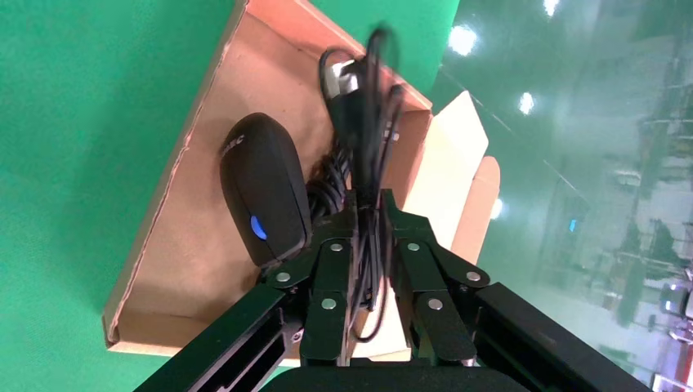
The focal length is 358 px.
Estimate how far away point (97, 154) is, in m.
0.226
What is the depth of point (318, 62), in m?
0.305
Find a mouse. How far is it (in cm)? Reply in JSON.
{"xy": [266, 188], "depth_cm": 24.8}
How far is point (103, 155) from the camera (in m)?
0.227
